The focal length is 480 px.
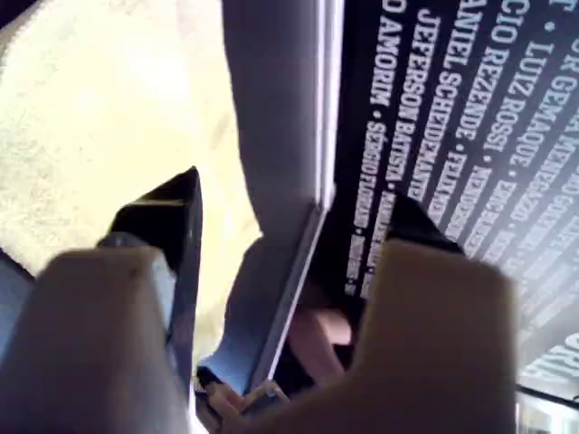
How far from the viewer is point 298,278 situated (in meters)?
0.798

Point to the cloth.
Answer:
(91,136)
